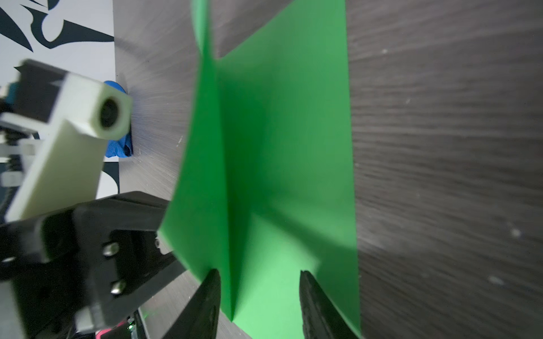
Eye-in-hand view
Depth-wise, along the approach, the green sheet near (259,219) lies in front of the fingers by 4 cm.
